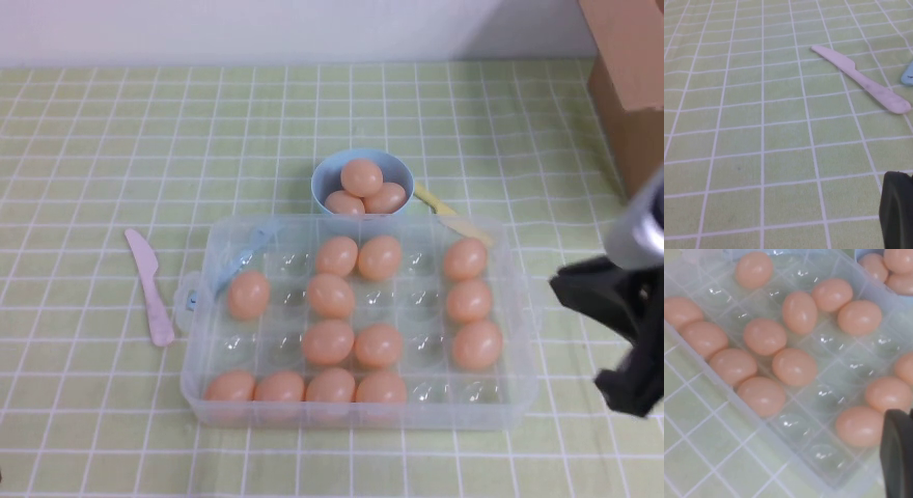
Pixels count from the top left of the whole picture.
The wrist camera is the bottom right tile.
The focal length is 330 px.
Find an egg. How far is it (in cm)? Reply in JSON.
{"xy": [859, 426], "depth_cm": 33.9}
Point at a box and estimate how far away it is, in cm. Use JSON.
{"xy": [801, 424], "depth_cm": 36.8}
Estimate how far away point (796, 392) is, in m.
0.384
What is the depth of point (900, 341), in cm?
42.3
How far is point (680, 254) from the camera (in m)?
0.469
